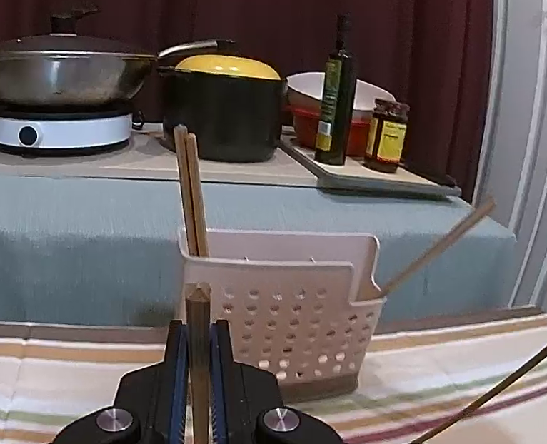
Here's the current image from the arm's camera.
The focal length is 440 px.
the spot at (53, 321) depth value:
0.54 m.
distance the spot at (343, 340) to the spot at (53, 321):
0.39 m.
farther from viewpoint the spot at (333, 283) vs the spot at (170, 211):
The spot at (170, 211).
